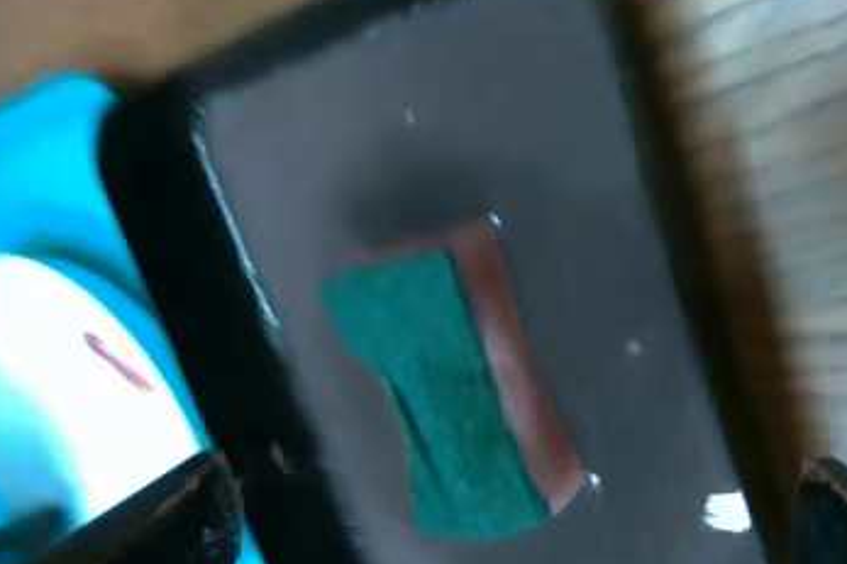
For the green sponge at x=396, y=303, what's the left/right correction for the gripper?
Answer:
left 34 mm
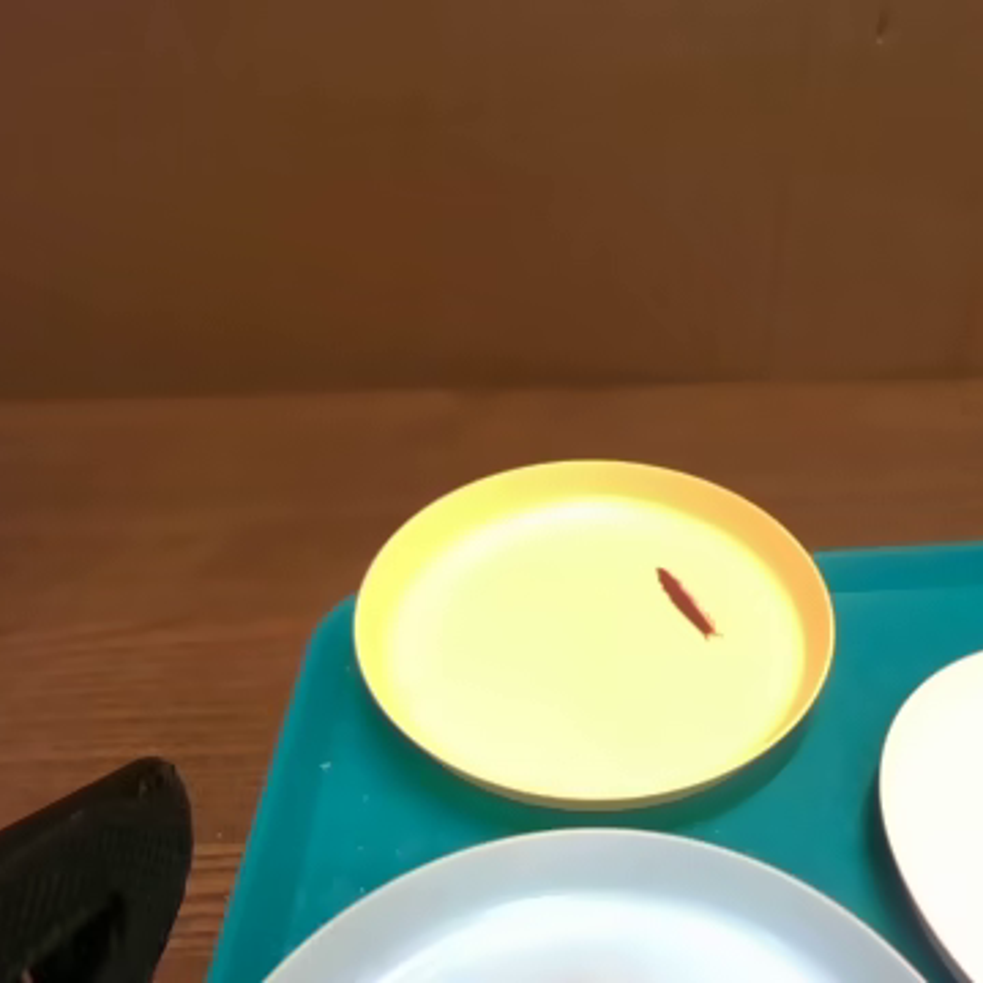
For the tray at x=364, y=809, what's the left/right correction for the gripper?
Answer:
left 87 mm
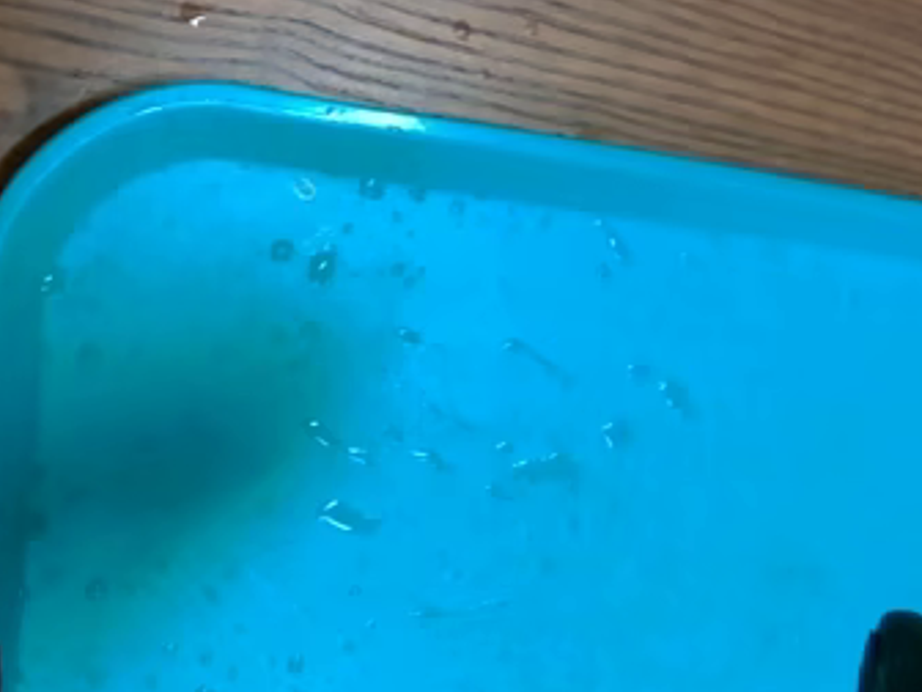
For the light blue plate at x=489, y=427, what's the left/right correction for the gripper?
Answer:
right 15 mm
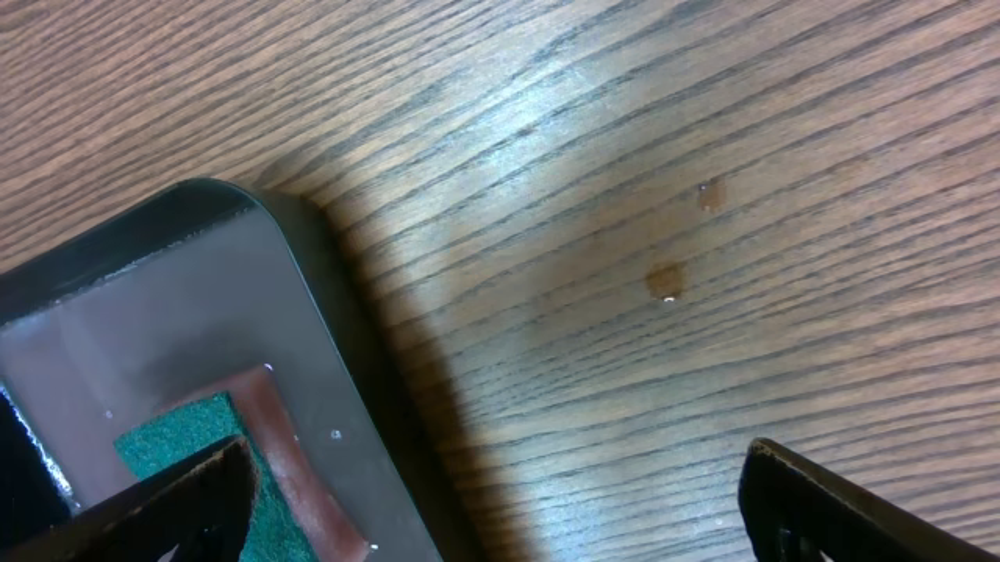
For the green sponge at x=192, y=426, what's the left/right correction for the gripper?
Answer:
left 120 mm
